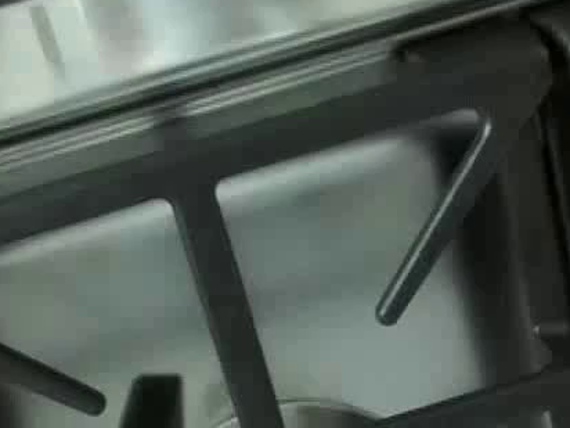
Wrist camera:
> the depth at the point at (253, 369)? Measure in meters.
about 0.294 meters
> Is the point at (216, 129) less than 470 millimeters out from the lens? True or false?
true
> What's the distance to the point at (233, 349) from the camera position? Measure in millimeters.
about 293 millimeters
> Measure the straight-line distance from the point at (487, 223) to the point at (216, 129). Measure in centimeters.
about 10.0 centimeters
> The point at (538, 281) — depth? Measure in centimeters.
about 32.9 centimeters
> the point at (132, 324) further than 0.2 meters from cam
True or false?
true
